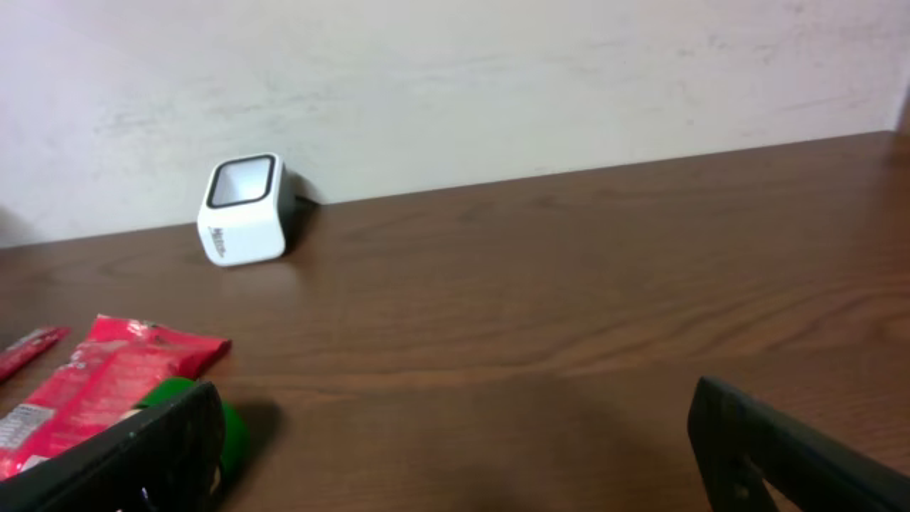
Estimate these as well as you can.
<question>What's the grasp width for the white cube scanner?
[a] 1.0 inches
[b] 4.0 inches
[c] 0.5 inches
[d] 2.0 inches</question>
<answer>b</answer>
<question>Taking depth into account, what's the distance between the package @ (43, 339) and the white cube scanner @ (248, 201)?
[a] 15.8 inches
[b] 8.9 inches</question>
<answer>b</answer>
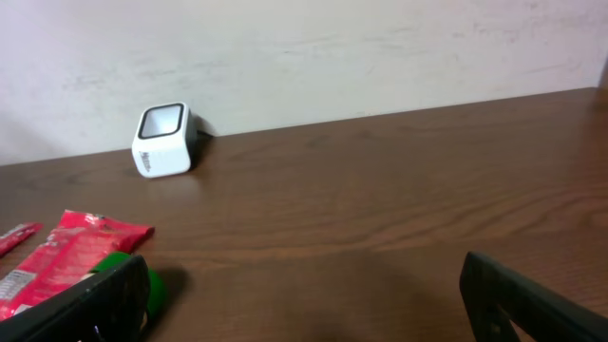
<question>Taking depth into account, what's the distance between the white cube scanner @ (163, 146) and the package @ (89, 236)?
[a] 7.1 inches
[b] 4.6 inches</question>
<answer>a</answer>
